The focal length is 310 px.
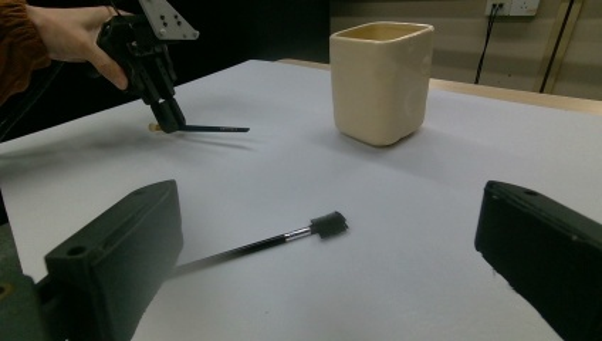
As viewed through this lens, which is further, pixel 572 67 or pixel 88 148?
pixel 572 67

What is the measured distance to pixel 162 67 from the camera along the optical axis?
0.381 meters

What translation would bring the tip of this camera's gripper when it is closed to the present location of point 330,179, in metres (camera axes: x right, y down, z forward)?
(0.019, 0.003, 0.181)

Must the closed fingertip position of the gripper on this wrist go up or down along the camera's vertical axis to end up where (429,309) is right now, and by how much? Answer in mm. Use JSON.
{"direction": "down", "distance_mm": 74}

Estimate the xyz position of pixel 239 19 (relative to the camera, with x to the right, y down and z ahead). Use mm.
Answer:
(-201, -493, 1009)

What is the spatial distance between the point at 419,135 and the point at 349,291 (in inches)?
8.44

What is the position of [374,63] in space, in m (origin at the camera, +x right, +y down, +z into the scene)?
(0.066, -0.096, 0.277)

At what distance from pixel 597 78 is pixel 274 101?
130.2 cm

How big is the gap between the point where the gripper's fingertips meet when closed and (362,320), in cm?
10.6

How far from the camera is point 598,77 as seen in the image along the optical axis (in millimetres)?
1108

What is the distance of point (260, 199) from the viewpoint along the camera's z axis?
281 millimetres

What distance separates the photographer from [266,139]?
1.237ft

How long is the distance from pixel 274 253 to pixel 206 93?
1.346 feet

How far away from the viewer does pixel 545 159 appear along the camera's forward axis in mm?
280

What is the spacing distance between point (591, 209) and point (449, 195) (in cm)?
9.5

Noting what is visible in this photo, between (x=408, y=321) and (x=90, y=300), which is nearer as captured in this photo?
(x=90, y=300)

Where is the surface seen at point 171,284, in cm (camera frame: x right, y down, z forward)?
(-8.9, 8.0, 21.2)

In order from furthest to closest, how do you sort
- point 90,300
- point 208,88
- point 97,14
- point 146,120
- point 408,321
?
point 208,88 → point 146,120 → point 97,14 → point 408,321 → point 90,300

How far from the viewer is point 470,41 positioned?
4.249ft

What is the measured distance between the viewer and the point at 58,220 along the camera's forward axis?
0.287 metres

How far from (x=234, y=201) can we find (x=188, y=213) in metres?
0.042

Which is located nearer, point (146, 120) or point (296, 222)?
point (296, 222)

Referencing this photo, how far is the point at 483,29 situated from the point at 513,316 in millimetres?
1402

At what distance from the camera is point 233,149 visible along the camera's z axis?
1.200ft

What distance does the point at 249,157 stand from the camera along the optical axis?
0.347 metres

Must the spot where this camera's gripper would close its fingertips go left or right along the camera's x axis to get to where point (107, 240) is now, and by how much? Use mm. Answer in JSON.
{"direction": "left", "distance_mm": 45}

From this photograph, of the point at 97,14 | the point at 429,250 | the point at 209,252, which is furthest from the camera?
the point at 97,14
